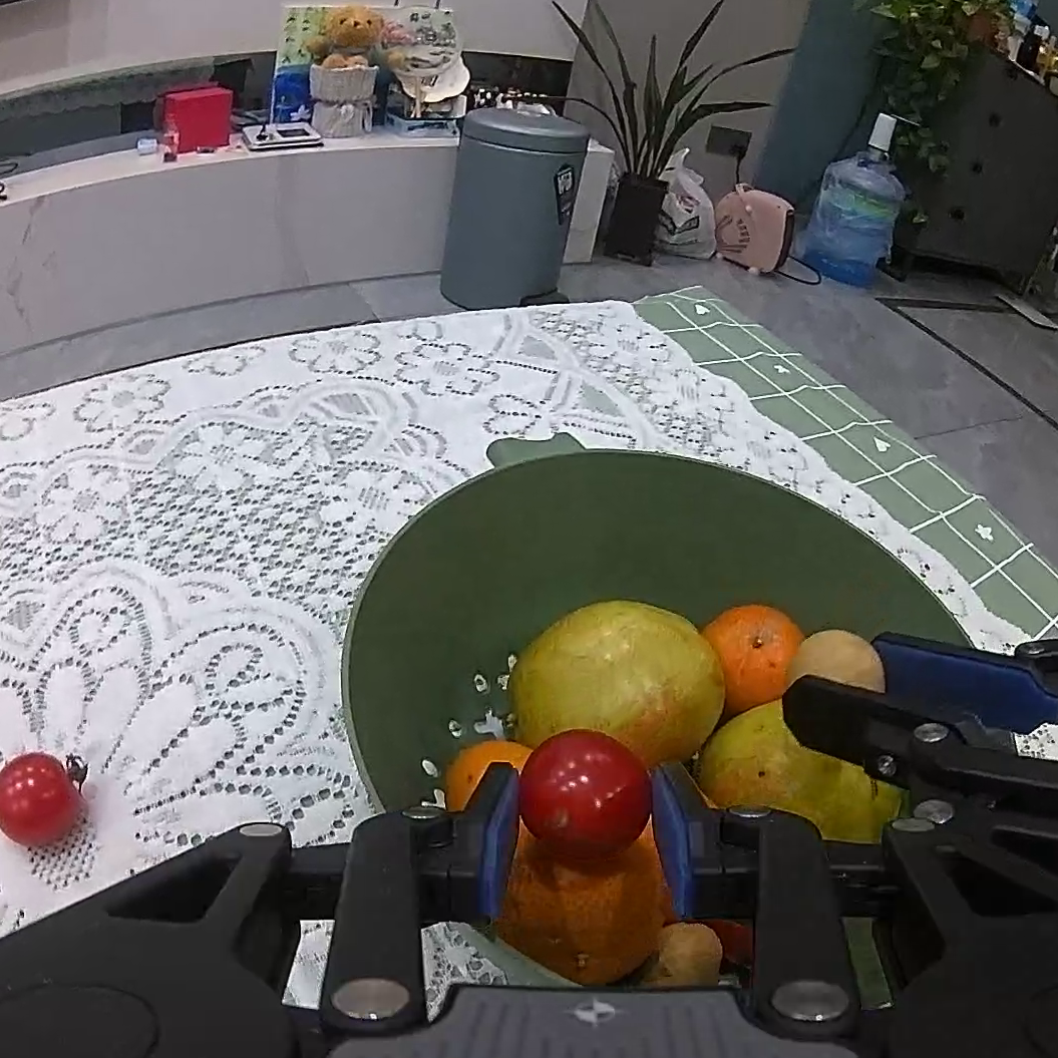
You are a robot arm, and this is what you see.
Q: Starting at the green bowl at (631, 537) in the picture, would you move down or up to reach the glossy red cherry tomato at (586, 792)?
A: Down
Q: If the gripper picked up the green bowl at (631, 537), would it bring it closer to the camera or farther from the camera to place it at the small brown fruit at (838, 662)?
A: Closer
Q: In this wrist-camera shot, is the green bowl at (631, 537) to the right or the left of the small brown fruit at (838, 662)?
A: Left
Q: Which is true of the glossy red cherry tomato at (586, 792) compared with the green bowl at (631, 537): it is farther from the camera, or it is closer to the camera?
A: Closer
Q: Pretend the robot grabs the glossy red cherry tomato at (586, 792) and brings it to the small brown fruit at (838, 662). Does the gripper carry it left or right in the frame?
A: Right
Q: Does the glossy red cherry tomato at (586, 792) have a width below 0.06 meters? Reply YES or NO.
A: YES
